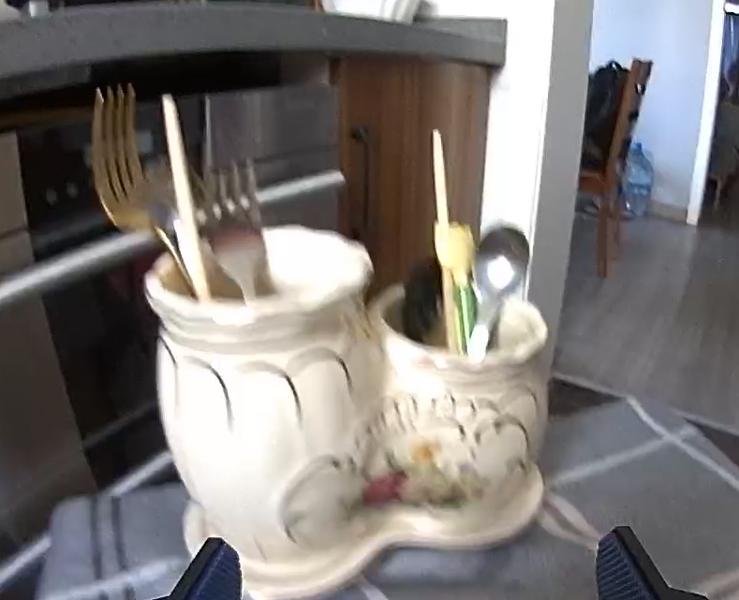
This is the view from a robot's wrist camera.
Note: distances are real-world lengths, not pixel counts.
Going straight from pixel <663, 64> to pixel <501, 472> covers 136.9 inches.
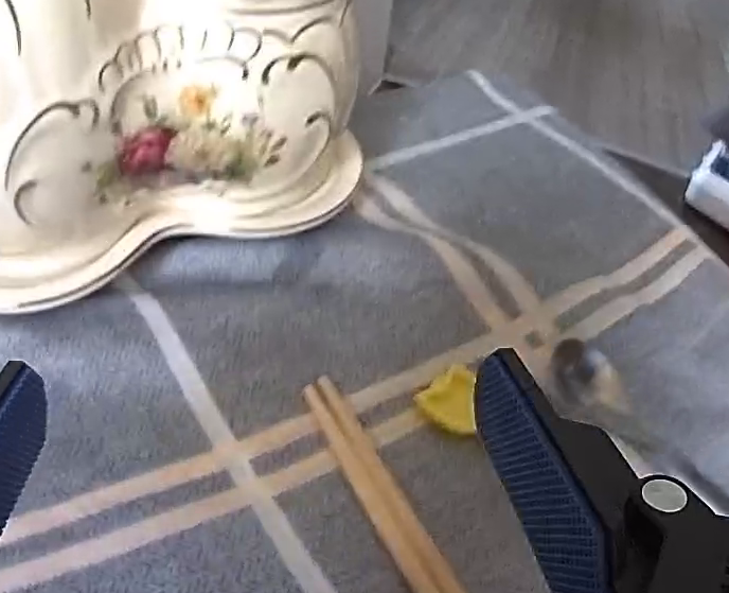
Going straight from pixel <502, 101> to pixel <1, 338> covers 11.7 inches.
